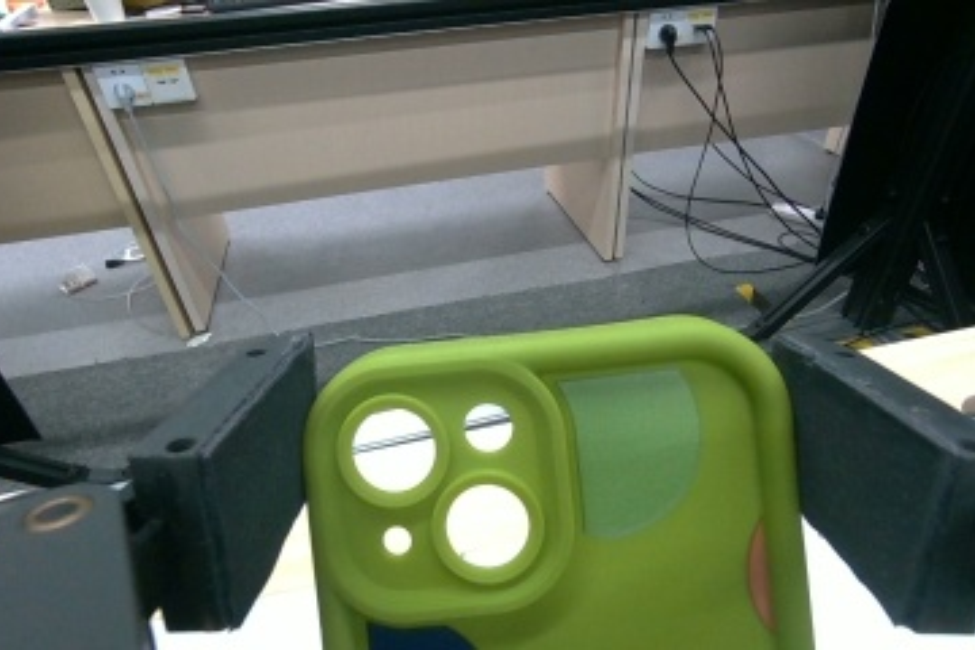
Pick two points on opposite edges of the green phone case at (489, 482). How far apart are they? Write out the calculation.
Physical span ≈ 7.3 cm
Edge pixels: (310, 482), (794, 482)
Span in pixels = 794 − 310 = 484 px
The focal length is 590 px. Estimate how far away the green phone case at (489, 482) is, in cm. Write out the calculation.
Depth = focal length × physical span ÷ span in pixels = 590 × 7.3 ÷ 484 = 8.9 cm
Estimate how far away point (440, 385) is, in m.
0.088
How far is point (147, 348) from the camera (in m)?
1.570
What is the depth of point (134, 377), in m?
1.471
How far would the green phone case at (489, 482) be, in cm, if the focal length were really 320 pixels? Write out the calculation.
Depth = focal length × physical span ÷ span in pixels = 320 × 7.3 ÷ 484 = 4.8 cm
